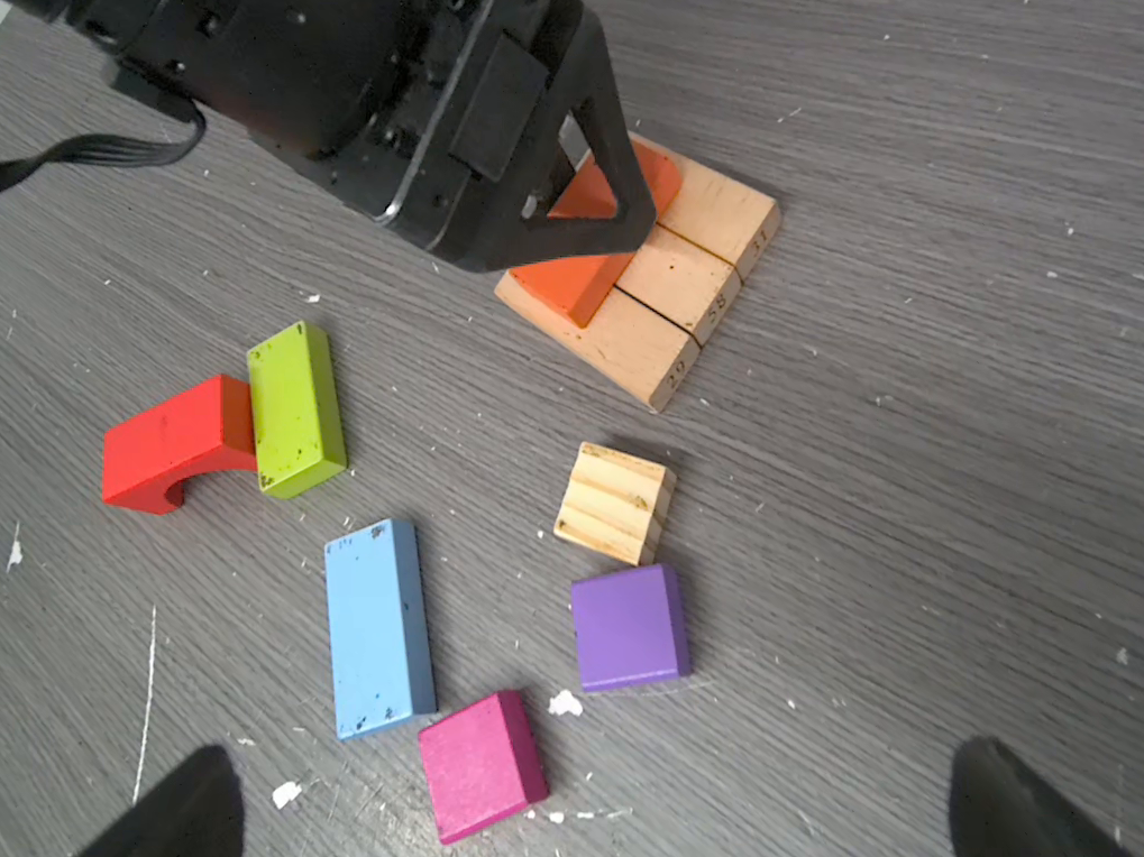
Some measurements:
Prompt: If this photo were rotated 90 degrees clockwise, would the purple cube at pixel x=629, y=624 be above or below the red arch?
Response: below

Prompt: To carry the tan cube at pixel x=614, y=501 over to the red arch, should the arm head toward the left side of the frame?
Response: yes

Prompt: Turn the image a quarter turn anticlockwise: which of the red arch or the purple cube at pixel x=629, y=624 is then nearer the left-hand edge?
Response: the red arch

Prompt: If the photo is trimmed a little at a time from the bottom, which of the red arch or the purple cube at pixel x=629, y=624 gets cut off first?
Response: the purple cube

